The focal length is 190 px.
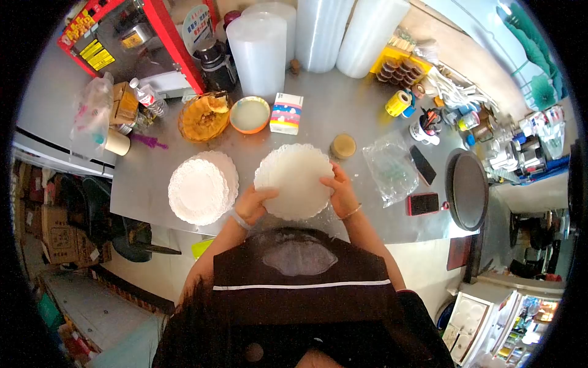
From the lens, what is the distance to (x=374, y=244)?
1.215 feet

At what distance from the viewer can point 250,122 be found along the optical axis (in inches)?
23.06

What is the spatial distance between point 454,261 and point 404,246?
712 mm

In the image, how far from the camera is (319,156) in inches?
15.79

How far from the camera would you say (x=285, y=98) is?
52.9 cm

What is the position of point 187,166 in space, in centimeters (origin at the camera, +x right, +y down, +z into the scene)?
(-32.4, -5.8, 49.5)

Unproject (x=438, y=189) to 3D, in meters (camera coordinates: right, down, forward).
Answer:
(0.570, 0.014, 0.596)

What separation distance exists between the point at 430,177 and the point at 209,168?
77.9cm

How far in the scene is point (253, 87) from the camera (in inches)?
19.44

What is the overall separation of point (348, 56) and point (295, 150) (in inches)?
18.65

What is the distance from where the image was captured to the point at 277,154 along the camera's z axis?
38.2cm

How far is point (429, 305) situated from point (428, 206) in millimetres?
1618

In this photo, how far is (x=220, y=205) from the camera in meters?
0.48

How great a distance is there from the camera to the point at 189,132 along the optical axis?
1.724 feet

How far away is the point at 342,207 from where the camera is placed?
41.5 centimetres

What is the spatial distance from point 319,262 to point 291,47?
0.66 meters

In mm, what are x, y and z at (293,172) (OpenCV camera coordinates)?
(-5, -30, 407)
